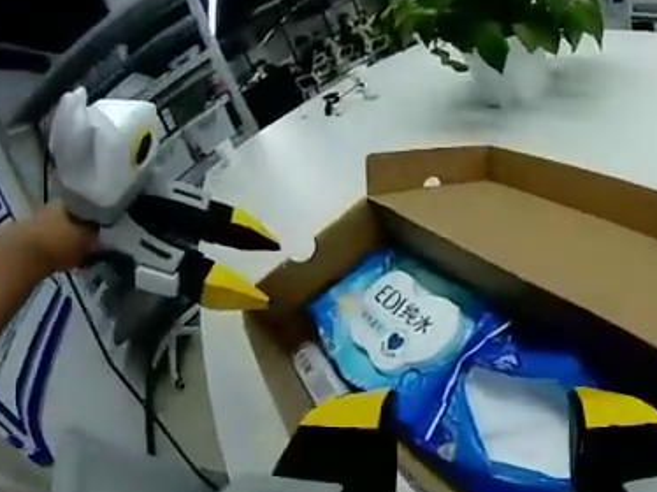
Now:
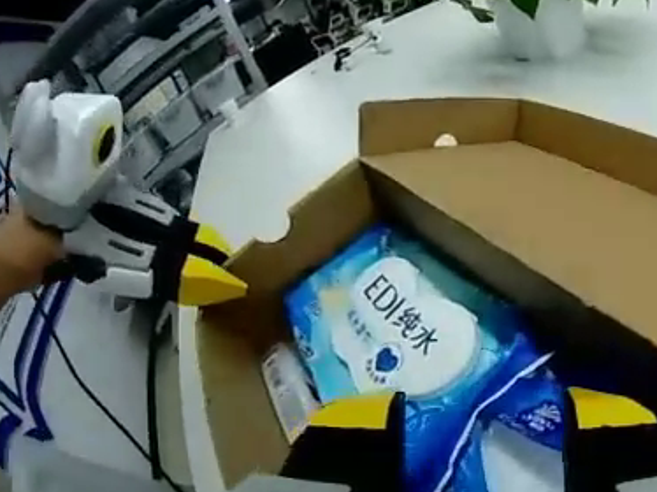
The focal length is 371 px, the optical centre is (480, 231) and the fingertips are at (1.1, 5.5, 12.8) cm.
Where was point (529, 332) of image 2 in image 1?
[496, 311]
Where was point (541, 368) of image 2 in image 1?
[504, 332]
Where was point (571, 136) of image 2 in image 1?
[530, 174]
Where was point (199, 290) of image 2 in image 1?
[223, 299]
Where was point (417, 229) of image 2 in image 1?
[413, 249]
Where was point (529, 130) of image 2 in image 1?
[497, 171]
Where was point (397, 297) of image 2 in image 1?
[401, 298]
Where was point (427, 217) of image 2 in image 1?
[423, 239]
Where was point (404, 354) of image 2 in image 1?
[408, 335]
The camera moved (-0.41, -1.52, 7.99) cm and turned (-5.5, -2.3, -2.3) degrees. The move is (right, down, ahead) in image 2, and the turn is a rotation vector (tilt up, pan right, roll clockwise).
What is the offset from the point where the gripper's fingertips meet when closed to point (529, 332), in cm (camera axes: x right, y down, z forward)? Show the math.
Same point in image 1: (496, 311)
Lens distortion: small
Without the rotation = (496, 311) rotated by (5.5, 2.3, 2.3) degrees = (508, 275)
Disparity in y = 275 − 332 = -57 px
Pixels from centre = 275 − 231 = 44 px
Depth = (focal length × move down − pixels from centre × move ahead) ÷ disparity = (371 × (-1.52) − 44 × 7.99) ÷ (-57) = (-563.92 − 351.56) ÷ (-57) = -915.48 ÷ (-57) = 16.1 cm
Right of the camera ≈ 2.2 cm
Down from the camera ≈ 4.6 cm
Offset = (right, down, depth) − fingertips = (2.2, 4.6, 16.1) − (1.1, 5.5, 12.8) = (1.1, -0.9, 3.3) cm
Between the fingers? no
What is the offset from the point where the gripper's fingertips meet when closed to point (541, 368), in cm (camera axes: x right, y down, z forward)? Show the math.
Same point in image 1: (504, 332)
Lens distortion: small
Without the rotation = (504, 332) rotated by (5.5, 2.3, 2.3) degrees = (515, 296)
Disparity in y = 296 − 368 = -72 px
Pixels from centre = 296 − 231 = 65 px
Depth = (focal length × move down − pixels from centre × move ahead) ÷ disparity = (371 × (-1.52) − 65 × 7.99) ÷ (-72) = (-563.92 − 519.35) ÷ (-72) = -1083.27 ÷ (-72) = 15.0 cm
Right of the camera ≈ 2.6 cm
Down from the camera ≈ 5.9 cm
Offset = (right, down, depth) − fingertips = (2.6, 5.9, 15.0) − (1.1, 5.5, 12.8) = (1.5, 0.4, 2.2) cm
Between the fingers? no
